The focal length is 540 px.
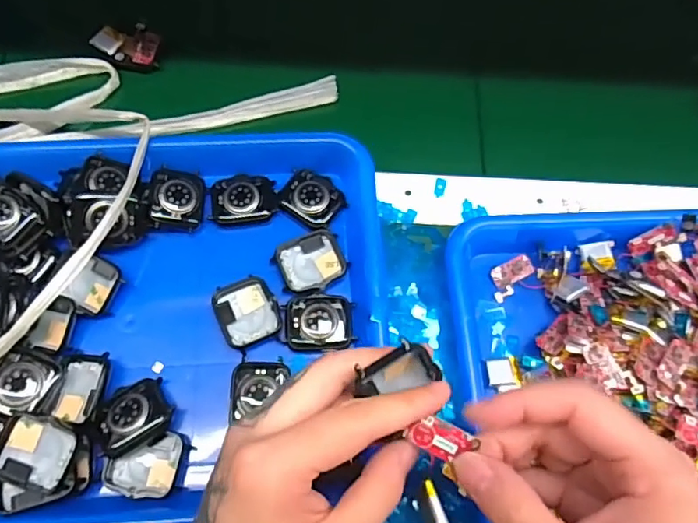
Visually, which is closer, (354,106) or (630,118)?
(630,118)

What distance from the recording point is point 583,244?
38.0cm

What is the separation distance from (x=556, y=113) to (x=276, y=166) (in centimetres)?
28.9

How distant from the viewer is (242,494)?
19.9 cm

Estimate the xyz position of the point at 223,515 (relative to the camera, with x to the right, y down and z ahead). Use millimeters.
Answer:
(-48, 97, 205)

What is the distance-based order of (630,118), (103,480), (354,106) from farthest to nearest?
(354,106), (630,118), (103,480)

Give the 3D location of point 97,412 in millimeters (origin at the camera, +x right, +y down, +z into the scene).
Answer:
(-149, 90, 314)

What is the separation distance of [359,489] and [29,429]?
0.201 metres

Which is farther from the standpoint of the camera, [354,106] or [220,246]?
[354,106]

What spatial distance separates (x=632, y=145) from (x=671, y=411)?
26.4 cm

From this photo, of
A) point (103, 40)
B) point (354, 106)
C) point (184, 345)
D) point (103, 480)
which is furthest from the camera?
point (354, 106)

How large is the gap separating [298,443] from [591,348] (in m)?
0.208

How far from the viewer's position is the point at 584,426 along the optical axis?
0.212 meters

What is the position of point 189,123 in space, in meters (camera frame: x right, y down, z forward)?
(-0.122, -0.106, 0.409)

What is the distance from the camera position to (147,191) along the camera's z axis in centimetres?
36.4

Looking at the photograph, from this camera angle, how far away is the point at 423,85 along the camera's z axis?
565mm

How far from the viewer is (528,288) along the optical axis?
0.373m

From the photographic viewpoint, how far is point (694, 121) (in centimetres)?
45.1

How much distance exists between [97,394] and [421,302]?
21.1 centimetres

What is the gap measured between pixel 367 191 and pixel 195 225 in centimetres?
12.1

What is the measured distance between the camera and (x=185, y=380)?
1.109 ft

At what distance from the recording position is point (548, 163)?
20.82 inches

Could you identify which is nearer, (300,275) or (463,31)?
(300,275)
